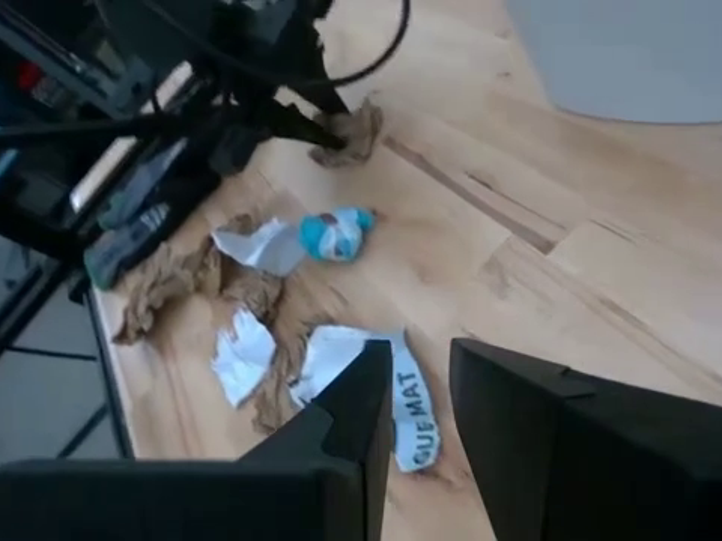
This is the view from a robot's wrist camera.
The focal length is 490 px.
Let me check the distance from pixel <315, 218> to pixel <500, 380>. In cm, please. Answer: 32.8
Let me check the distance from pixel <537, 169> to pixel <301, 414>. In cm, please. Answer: 30.7
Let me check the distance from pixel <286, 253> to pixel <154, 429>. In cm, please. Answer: 20.7
